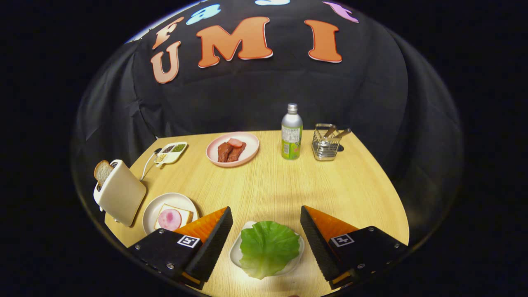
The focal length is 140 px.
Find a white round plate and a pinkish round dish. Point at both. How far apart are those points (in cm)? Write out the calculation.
White round plate: at (173, 199), depth ≈ 30.4 cm
Pinkish round dish: at (246, 137), depth ≈ 57.0 cm
Gap across the image ≈ 29.6 cm
Depth gap = 57.0 - 30.4 = 26.6 cm
Total distance = √(gap across the image² + depth gap²) = √(29.6² + 26.6²) = 39.8 cm
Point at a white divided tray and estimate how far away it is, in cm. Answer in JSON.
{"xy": [173, 155], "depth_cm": 50.7}
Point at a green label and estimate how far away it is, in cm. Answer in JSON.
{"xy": [292, 133], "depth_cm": 36.4}
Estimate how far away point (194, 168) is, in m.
0.450
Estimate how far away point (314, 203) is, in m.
0.295
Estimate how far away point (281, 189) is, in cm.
34.6
